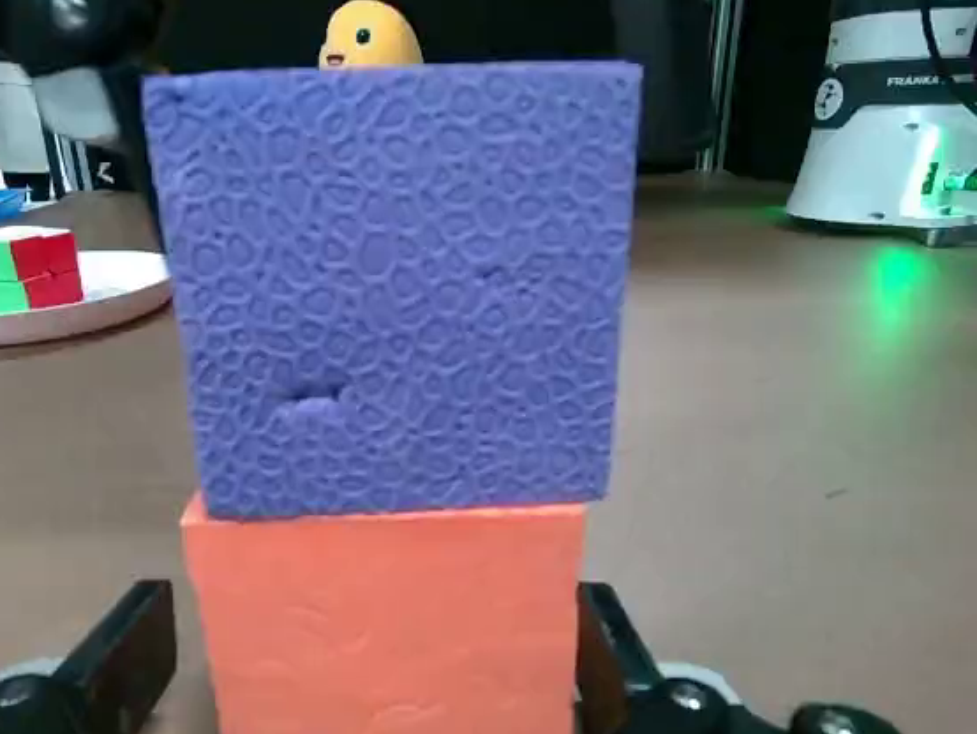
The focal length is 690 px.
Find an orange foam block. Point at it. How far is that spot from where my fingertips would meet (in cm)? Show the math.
Where the fingertips would meet: pixel (379, 591), depth ≈ 15.6 cm
Orange foam block: pixel (387, 643), depth ≈ 10.9 cm
Ahead = object depth - fingertip depth = 10.9 - 15.6 = -4.7 cm
Right of the fingertips ≈ 0.4 cm
Down from the fingertips ≈ -0.7 cm
Total distance = √(ahead² + right² + down²) = √((-4.7)² + 0.4² + (-0.7)²) = 4.8 cm
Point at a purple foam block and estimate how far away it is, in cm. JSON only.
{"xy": [404, 281], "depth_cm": 8.9}
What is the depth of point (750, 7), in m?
1.160
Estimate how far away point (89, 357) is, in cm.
36.9
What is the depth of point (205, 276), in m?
0.086
